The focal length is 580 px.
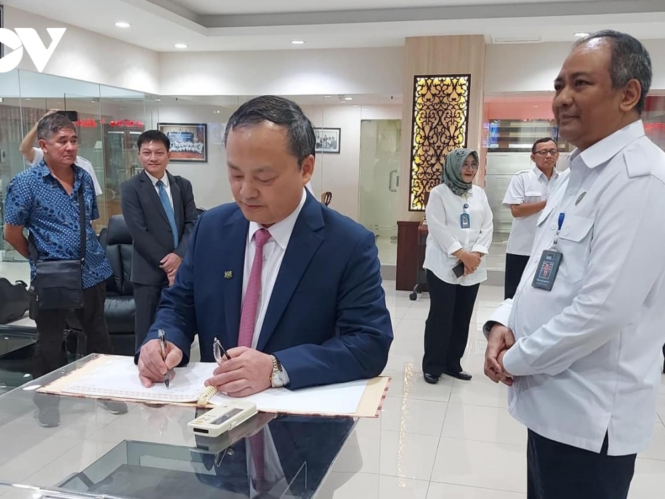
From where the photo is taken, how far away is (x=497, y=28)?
6351 mm

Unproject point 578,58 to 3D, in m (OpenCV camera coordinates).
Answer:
(0.60, -0.47, 1.45)

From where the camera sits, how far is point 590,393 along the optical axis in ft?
4.71

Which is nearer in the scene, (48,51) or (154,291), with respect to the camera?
(154,291)

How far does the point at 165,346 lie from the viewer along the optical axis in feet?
4.74

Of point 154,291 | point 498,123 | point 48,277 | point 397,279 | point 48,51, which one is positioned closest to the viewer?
point 48,277

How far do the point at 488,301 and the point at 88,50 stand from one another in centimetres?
546

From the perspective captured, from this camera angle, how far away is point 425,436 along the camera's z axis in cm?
328

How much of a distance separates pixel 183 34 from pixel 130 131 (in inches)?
56.7

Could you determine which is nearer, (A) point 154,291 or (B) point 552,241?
(B) point 552,241

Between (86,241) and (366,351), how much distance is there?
7.45ft

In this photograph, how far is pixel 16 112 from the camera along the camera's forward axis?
5.60 metres

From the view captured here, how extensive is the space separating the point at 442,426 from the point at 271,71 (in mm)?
5742

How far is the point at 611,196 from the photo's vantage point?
4.55ft

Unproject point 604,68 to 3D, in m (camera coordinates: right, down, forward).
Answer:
(0.65, -0.43, 1.42)

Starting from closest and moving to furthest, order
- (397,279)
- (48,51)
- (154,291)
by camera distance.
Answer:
1. (154,291)
2. (48,51)
3. (397,279)

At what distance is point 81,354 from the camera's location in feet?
11.9

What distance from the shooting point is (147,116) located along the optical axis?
25.6 feet

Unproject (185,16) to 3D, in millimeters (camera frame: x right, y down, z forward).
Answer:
(-1648, -2607, 6427)

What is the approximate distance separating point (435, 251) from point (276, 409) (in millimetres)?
2853

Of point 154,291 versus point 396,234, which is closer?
point 154,291

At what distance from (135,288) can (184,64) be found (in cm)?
506

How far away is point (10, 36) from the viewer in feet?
17.9
